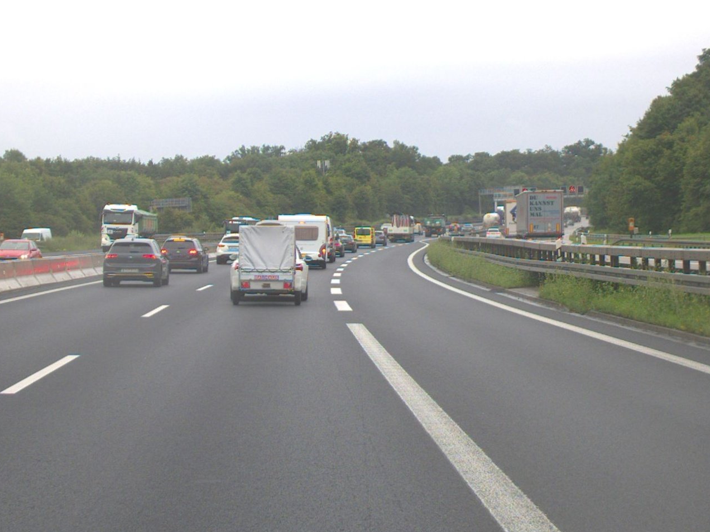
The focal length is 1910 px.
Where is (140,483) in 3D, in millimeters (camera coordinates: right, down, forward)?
(-1324, 1335, 11777)

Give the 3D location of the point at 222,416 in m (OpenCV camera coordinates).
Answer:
(-1.12, 1.26, 16.12)

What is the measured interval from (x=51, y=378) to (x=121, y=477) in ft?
27.0

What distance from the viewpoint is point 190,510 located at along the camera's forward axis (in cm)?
1064

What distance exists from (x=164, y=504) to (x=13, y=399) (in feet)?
23.4

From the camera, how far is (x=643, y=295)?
37.0 metres

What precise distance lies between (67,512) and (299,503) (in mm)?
1355

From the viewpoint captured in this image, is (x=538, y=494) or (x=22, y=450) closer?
(x=538, y=494)

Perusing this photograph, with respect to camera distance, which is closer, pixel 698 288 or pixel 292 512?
pixel 292 512

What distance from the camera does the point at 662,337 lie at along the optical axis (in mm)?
29427

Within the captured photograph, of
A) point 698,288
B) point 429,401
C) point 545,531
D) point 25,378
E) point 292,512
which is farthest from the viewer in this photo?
point 698,288

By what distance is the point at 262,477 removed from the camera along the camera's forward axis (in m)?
12.2

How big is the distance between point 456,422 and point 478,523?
18.3 feet

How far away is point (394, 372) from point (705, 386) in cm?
365

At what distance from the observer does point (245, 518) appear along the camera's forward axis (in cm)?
1036

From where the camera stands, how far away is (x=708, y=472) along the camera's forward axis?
12.7 meters

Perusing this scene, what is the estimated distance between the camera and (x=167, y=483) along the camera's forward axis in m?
11.8

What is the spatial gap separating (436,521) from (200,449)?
12.0ft

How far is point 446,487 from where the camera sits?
11.5m

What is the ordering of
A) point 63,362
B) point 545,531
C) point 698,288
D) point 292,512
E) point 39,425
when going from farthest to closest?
point 698,288
point 63,362
point 39,425
point 292,512
point 545,531

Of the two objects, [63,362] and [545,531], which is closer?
[545,531]

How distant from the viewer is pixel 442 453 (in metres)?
13.9

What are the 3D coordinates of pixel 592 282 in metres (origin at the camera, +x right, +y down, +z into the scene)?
(5.42, 0.37, 43.85)
